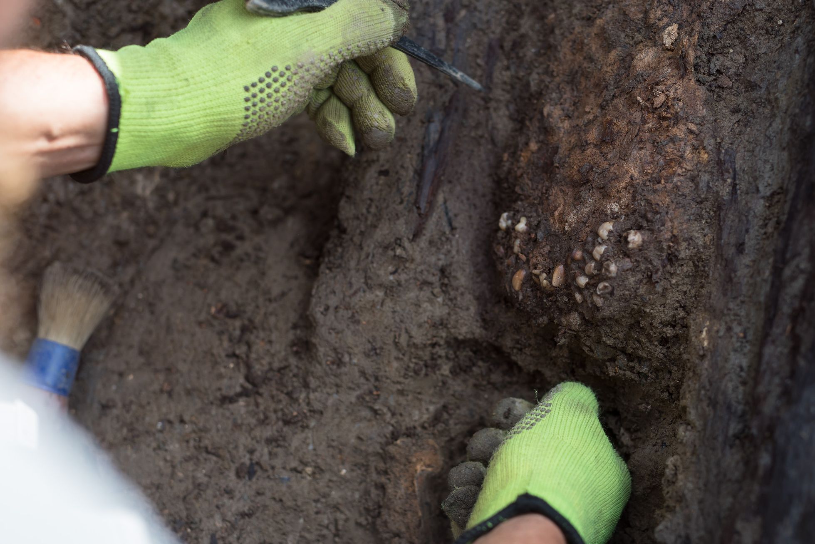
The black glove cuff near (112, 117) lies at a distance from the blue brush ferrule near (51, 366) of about 10in.
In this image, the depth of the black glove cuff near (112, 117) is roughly 19in.
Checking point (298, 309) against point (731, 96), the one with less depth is point (731, 96).
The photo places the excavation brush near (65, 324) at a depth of 26in.
